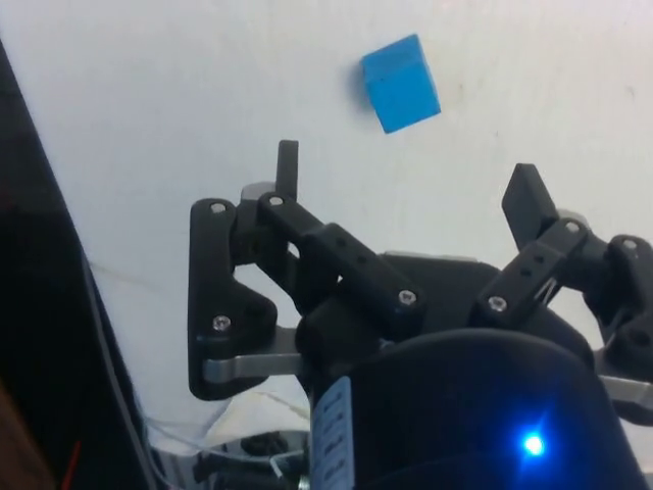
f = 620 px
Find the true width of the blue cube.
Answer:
5.0 cm
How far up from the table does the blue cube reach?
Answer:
5.3 cm
